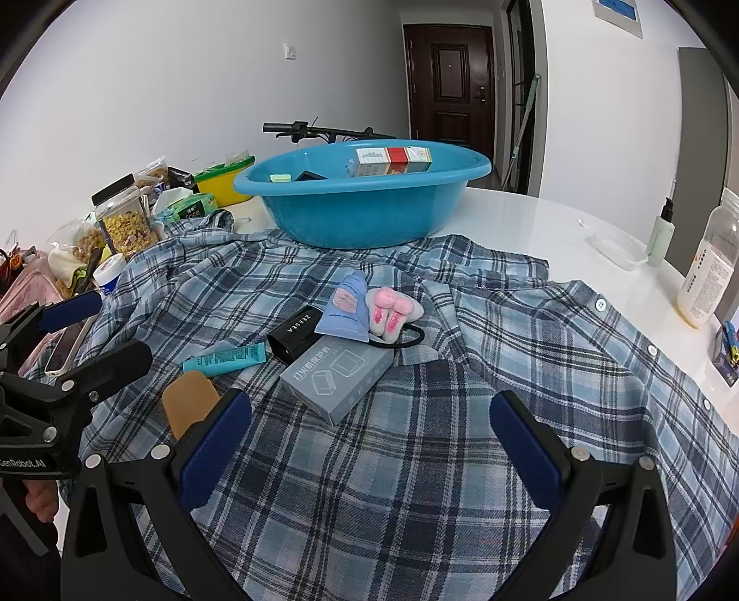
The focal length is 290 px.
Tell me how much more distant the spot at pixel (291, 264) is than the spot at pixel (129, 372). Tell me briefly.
by 8.9 inches
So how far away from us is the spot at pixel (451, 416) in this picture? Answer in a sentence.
The depth is 6.2 inches.
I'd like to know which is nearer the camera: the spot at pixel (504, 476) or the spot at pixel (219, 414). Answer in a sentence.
The closer one is the spot at pixel (219, 414).
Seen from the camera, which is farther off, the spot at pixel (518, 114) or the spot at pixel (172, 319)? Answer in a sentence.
The farther one is the spot at pixel (518, 114).
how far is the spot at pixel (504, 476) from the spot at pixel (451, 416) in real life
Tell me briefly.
roughly 2.0 inches
